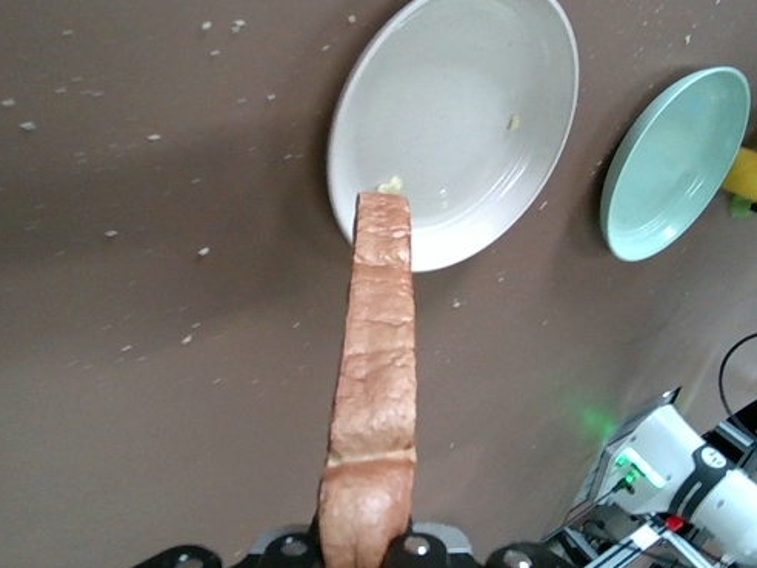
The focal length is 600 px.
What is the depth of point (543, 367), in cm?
69.3
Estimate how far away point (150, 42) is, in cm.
27.3
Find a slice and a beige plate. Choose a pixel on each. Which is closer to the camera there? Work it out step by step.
Slice: at (377, 391), depth ≈ 13.3 cm
Beige plate: at (454, 114), depth ≈ 40.0 cm
Compare the depths: 13.3 < 40.0
Closer: slice
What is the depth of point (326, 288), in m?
0.423
